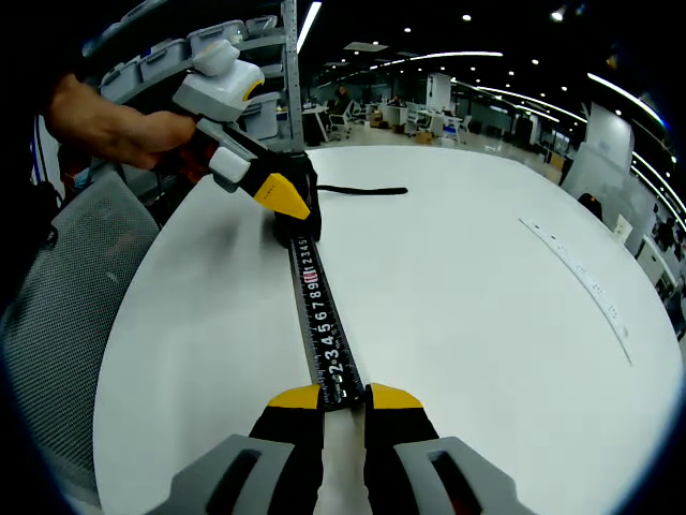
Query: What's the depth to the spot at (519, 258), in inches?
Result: 8.4 in
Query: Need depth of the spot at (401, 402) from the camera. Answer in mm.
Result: 83 mm
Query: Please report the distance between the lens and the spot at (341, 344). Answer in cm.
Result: 13.0 cm
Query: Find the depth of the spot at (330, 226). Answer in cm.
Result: 25.3 cm
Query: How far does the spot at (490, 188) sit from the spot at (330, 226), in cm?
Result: 35.8 cm
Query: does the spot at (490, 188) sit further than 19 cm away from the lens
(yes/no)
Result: Yes
